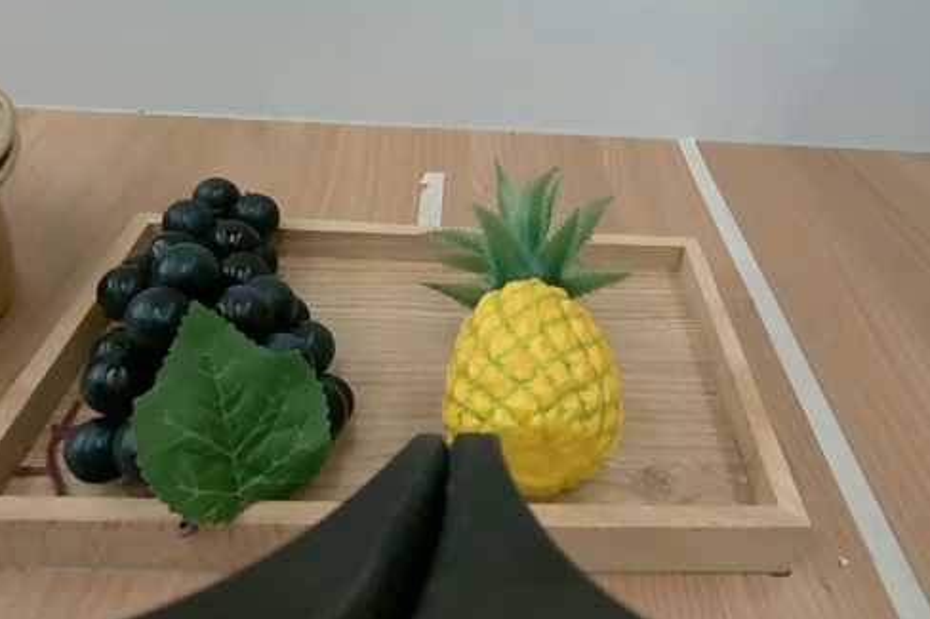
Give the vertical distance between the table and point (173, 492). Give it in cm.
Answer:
4.0
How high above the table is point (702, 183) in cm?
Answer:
0.0
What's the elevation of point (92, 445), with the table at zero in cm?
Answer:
3.2
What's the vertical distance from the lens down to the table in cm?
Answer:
21.8
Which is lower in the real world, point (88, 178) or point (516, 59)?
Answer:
point (88, 178)
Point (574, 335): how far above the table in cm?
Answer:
6.5
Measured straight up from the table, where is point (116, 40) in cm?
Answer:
4.7
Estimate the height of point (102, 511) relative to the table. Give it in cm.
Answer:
2.4
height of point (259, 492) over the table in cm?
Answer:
2.7
